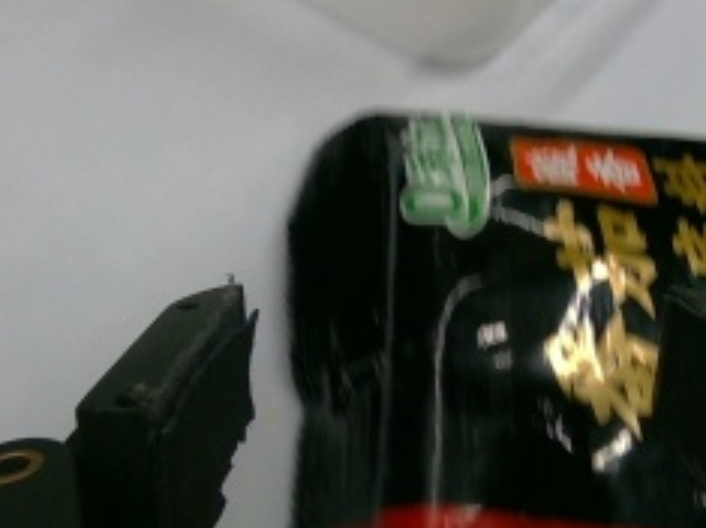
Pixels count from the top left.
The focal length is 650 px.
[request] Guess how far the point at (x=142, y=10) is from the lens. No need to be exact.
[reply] Roughly 22 centimetres.
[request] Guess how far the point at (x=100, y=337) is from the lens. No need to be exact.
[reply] Roughly 16 centimetres.
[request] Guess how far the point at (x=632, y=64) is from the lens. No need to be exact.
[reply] Roughly 21 centimetres.
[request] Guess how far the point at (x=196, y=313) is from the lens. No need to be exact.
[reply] Roughly 9 centimetres.
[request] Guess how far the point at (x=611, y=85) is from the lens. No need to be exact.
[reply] Roughly 21 centimetres.
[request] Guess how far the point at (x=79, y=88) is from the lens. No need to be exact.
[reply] Roughly 20 centimetres.
